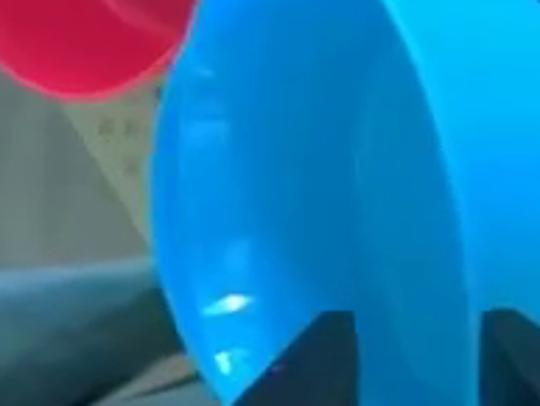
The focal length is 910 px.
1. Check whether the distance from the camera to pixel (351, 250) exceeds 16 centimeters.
yes
